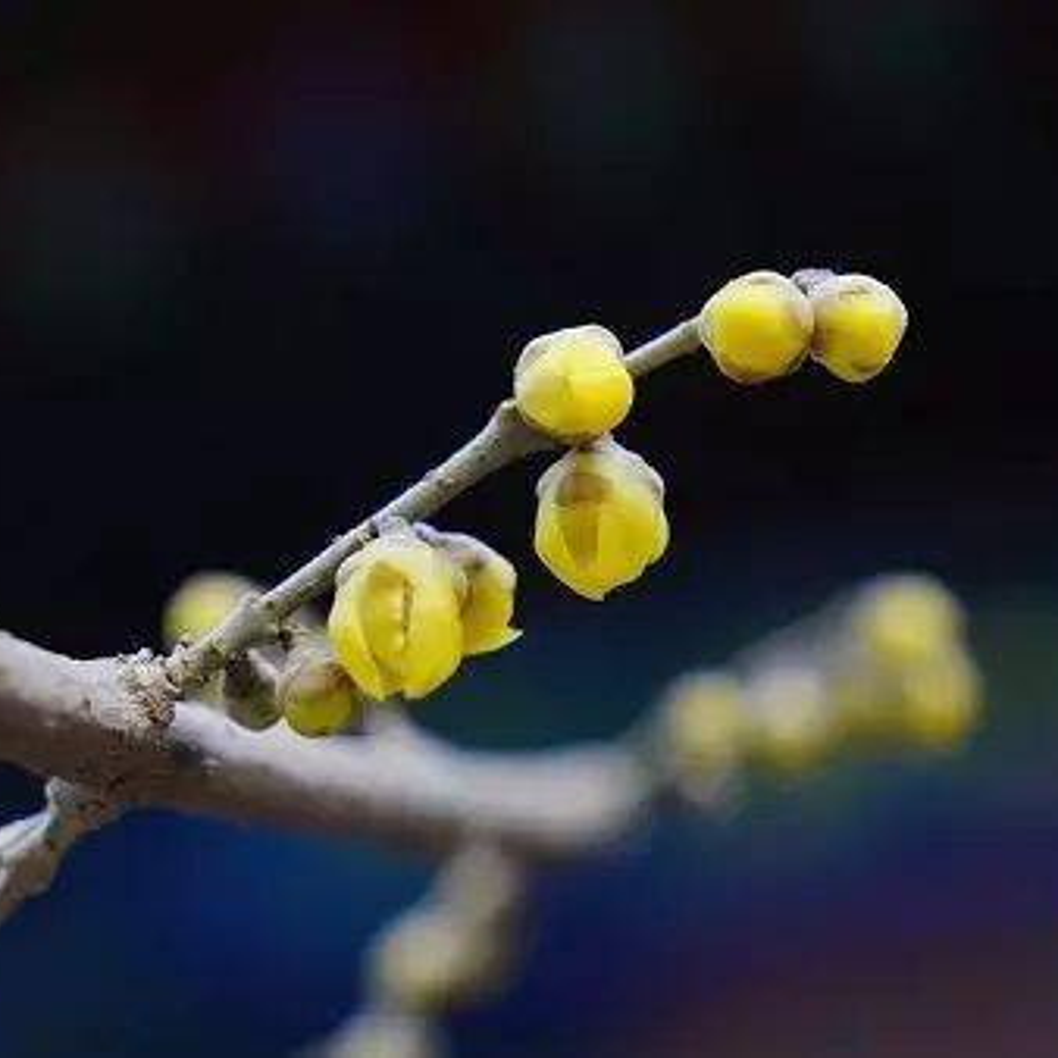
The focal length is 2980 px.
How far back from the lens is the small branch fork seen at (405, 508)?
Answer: Roughly 21.9 cm.
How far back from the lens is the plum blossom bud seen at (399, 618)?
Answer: Roughly 21.4 cm.
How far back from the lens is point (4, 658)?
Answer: Roughly 19.5 cm.
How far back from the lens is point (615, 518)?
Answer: Roughly 21.9 cm.
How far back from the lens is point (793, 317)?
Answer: Roughly 21.8 cm.
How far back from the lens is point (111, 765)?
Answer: Roughly 21.7 cm.
